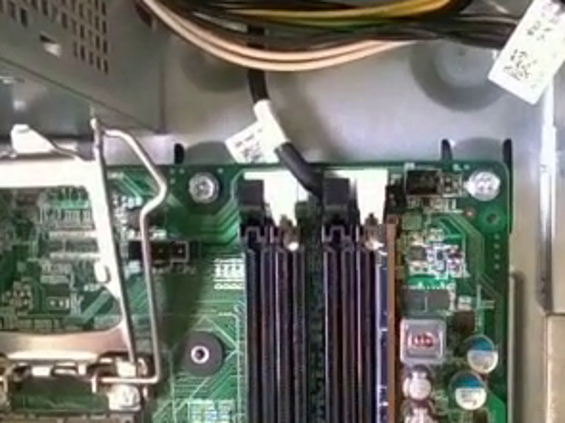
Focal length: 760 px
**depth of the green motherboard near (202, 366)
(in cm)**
approx. 19.9 cm

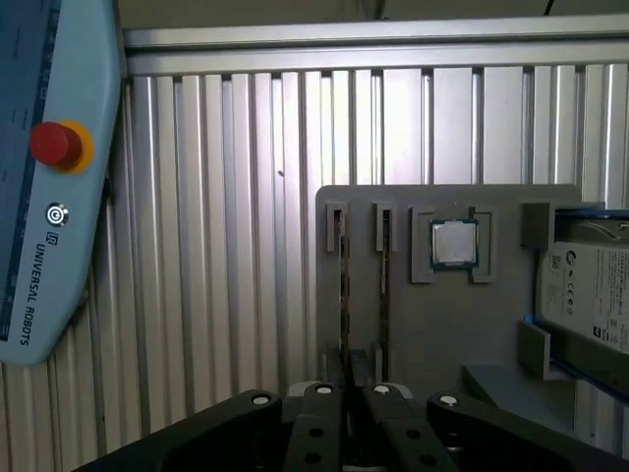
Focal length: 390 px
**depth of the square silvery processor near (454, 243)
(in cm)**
approx. 29.2 cm

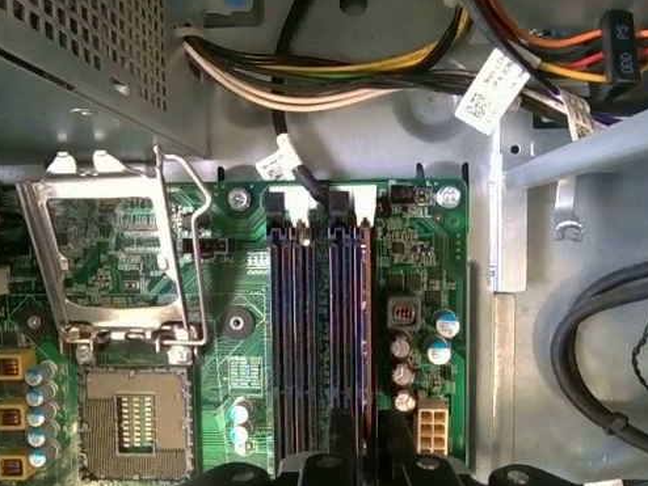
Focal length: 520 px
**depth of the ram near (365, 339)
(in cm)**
approx. 16.7 cm

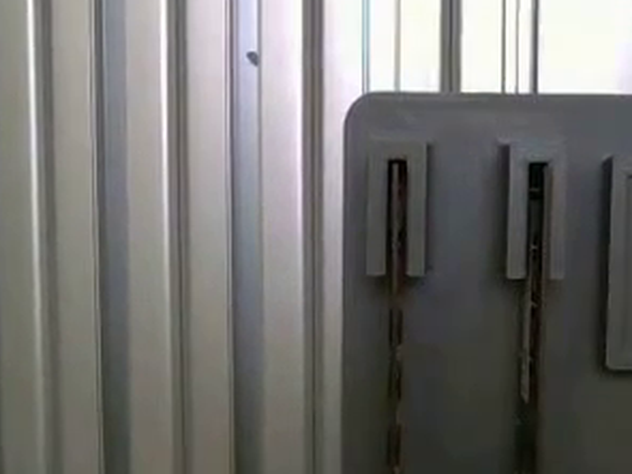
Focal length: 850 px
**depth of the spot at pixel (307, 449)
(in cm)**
approx. 25.2 cm

